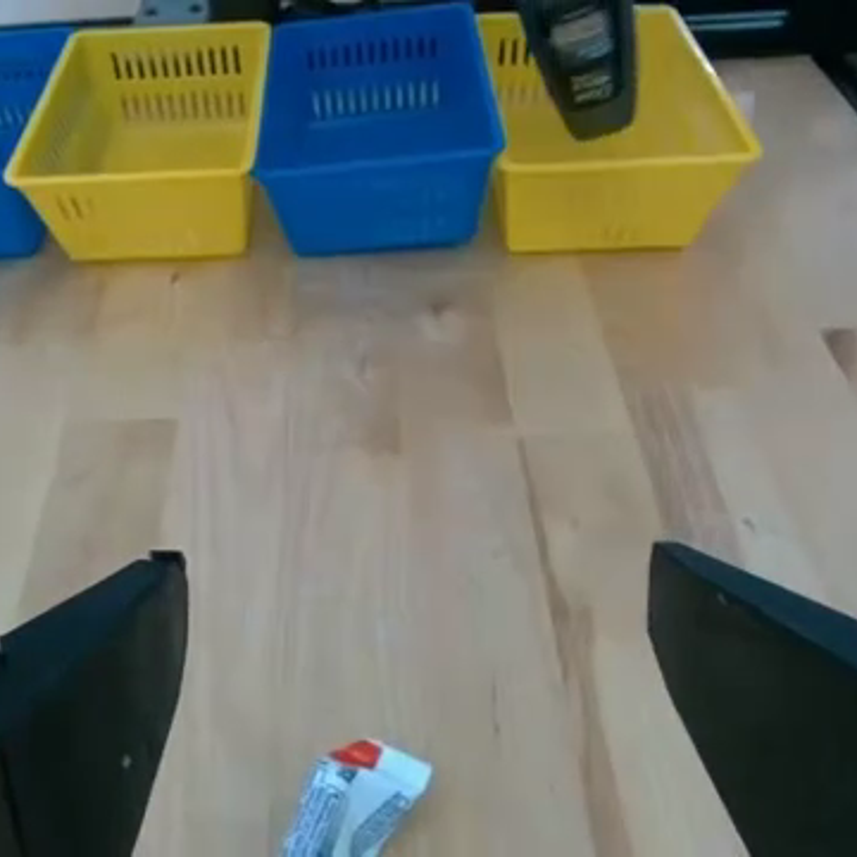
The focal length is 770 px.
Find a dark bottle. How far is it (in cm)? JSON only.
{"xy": [582, 36], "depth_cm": 33.5}
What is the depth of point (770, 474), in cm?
28.7
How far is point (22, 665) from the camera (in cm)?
7.0
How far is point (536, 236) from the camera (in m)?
0.360
